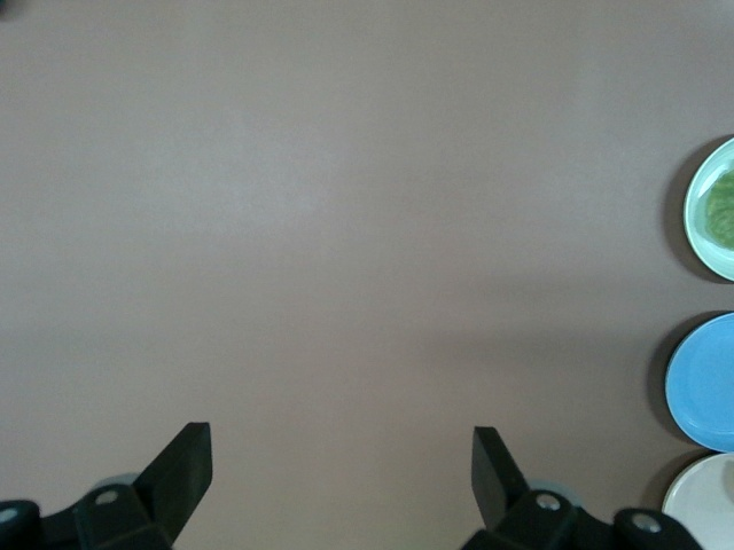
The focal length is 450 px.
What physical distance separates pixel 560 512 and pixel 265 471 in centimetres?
62.7

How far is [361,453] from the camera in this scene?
642mm

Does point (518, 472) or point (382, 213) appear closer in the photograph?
point (518, 472)

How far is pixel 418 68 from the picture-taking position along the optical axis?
0.580 metres

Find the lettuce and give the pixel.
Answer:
[725,209]

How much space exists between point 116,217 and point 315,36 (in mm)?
367

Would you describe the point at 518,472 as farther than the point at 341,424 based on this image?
No

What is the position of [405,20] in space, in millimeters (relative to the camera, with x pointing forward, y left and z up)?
(574, -45, 338)

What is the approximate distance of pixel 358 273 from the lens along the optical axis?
61.2 centimetres

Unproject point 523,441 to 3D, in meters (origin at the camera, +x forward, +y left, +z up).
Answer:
(0.633, -0.219, -0.232)

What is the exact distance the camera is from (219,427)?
2.115 feet

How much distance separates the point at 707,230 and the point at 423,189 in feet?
1.258

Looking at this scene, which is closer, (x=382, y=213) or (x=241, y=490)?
(x=382, y=213)

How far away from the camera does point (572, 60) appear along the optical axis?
1.883 feet

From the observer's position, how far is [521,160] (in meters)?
0.589

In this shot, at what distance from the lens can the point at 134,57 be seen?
589mm

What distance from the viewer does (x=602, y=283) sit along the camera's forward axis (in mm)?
605

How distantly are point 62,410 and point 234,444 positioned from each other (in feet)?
0.854
